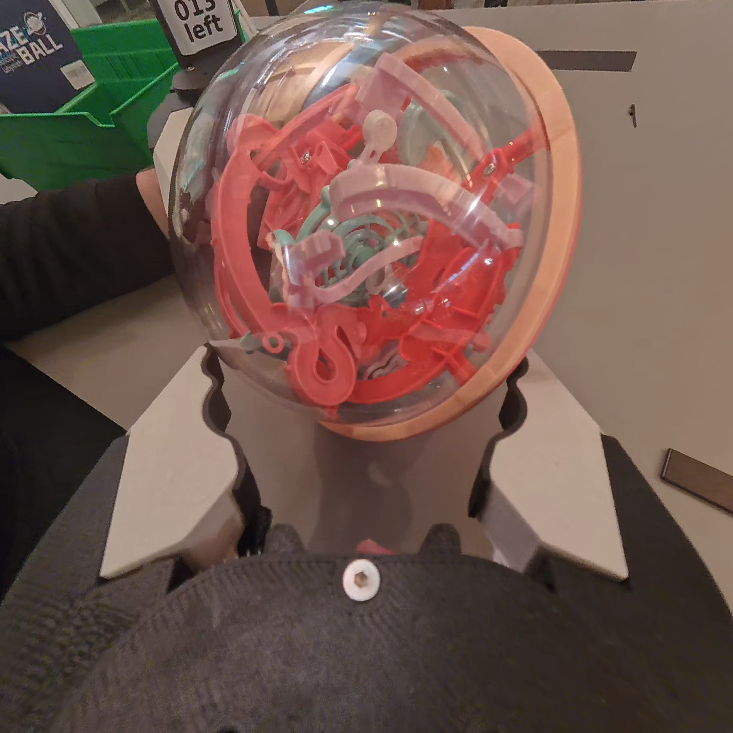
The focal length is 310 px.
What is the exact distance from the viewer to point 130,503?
0.064 m

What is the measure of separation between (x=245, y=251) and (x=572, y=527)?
113 mm

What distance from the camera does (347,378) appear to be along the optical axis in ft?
0.333

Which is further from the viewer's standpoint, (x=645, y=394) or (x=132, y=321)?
(x=132, y=321)

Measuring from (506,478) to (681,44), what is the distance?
0.579 m

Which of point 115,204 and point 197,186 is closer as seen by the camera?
point 197,186

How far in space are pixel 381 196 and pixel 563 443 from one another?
3.30 inches

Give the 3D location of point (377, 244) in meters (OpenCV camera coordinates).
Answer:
(0.003, -0.038, 0.096)

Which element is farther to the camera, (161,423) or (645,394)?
(645,394)

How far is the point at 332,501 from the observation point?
0.186 meters

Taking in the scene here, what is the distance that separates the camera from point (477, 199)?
9.1 cm

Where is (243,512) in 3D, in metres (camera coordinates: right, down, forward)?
(-0.028, 0.033, 0.070)

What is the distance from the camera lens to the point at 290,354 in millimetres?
101

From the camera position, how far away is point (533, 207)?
0.290ft

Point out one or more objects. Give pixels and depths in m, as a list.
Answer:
- green bin (75, 127): 0.279 m

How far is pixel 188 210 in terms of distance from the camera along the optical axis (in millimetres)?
108

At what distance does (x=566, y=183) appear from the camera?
3.35 inches

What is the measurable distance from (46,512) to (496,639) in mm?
290
